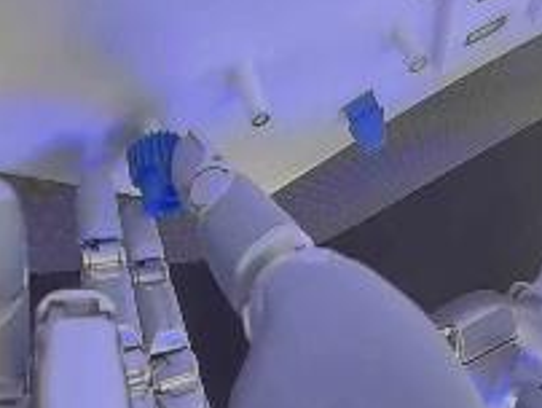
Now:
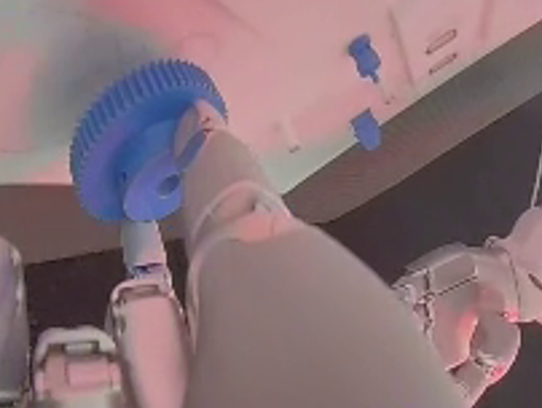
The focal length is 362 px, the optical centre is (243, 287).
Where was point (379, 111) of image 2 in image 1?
[391, 94]
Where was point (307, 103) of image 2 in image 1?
[299, 40]
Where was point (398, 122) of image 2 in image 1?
[406, 121]
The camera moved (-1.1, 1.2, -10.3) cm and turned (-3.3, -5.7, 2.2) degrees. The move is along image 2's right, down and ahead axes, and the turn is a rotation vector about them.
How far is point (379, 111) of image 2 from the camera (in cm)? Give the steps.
Same point in image 1: (391, 94)
Lens distortion: too large to triangulate
Estimated depth ≈ 29.0 cm
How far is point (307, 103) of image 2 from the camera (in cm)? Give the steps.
Same point in image 1: (299, 40)
Lens distortion: too large to triangulate
Estimated depth ≈ 22.0 cm
